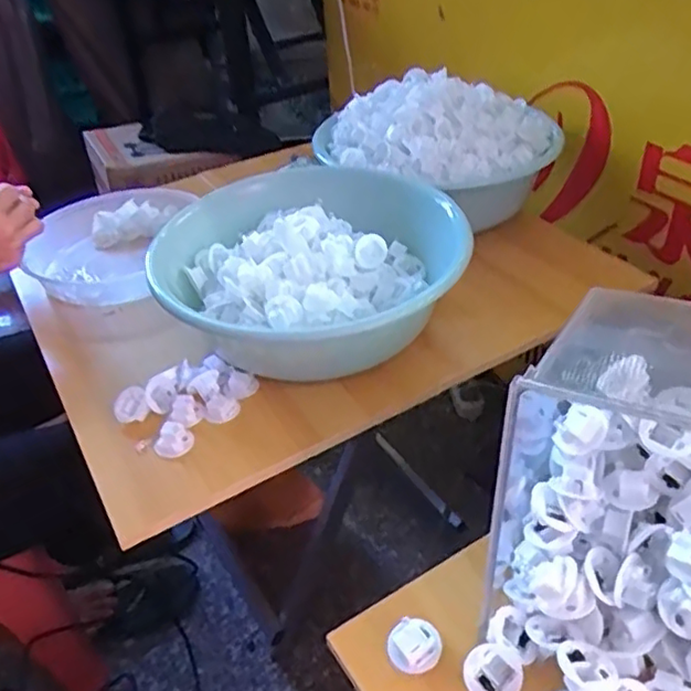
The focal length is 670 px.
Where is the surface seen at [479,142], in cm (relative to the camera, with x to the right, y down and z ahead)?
(15.2, -22.9, 75.5)

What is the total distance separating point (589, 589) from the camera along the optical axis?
1.296ft

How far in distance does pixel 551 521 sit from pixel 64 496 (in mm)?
612

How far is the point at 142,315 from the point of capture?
28.15 inches

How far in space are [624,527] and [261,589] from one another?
75.8 centimetres

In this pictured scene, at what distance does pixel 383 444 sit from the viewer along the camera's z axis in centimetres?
113.1

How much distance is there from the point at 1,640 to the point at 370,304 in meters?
0.801

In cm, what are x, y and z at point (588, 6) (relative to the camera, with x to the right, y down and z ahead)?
(43.6, -60.8, 119.7)

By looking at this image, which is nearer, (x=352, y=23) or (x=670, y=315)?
(x=670, y=315)

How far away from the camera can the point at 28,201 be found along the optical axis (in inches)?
28.65

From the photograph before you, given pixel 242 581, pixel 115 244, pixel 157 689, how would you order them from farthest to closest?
1. pixel 242 581
2. pixel 157 689
3. pixel 115 244

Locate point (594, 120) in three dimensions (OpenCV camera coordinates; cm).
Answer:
(32.7, -29.5, 87.8)

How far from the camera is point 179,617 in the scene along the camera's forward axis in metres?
1.023

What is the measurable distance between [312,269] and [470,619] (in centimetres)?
32.9

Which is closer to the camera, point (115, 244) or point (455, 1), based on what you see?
point (115, 244)

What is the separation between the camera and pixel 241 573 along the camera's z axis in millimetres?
1087

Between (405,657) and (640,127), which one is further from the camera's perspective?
(640,127)

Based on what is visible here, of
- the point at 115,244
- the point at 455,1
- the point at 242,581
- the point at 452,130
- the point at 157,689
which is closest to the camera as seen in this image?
the point at 452,130

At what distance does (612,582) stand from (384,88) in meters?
0.678

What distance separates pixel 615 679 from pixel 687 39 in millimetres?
1179

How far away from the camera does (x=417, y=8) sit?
1.193 metres

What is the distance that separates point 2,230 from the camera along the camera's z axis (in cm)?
61.5

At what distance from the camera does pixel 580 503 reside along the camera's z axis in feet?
1.341
